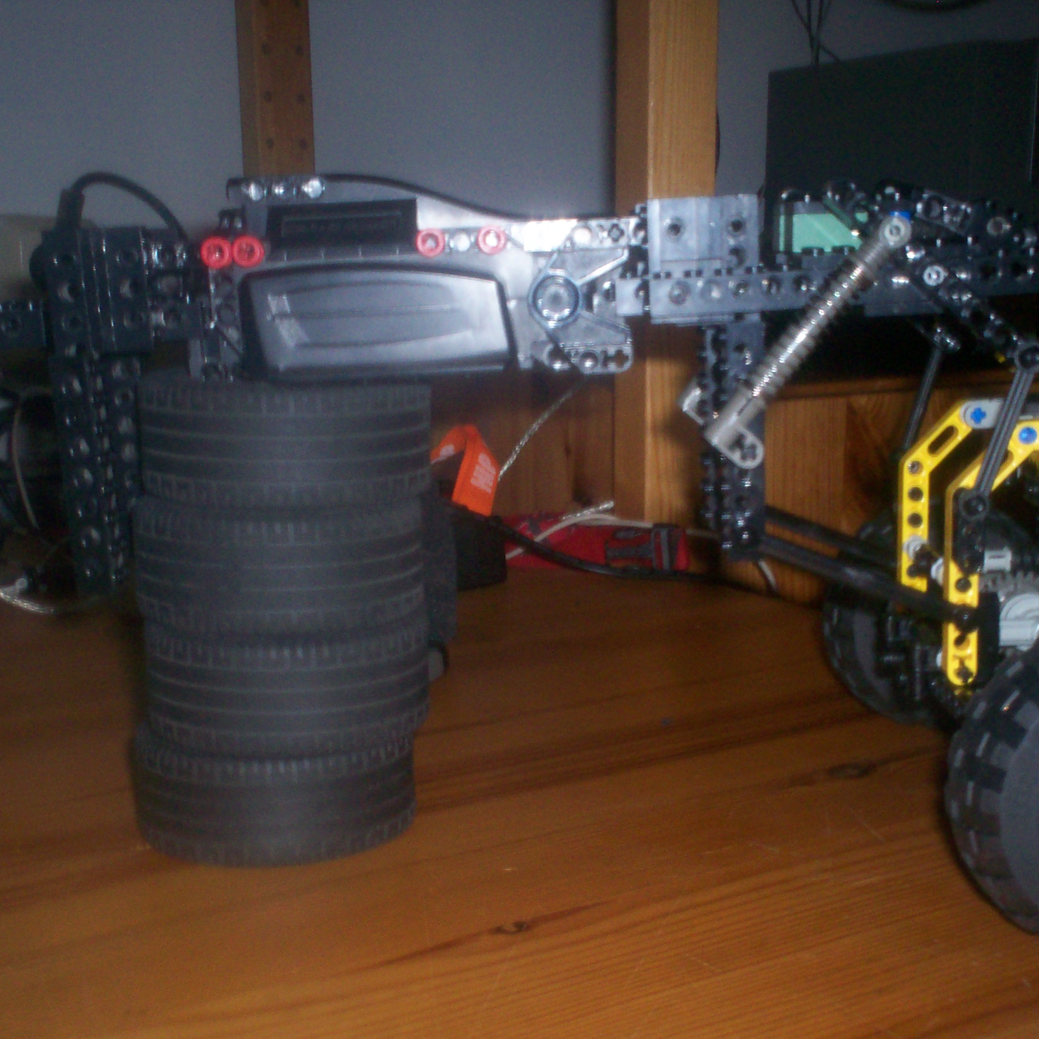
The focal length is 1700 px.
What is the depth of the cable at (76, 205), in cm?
46.7
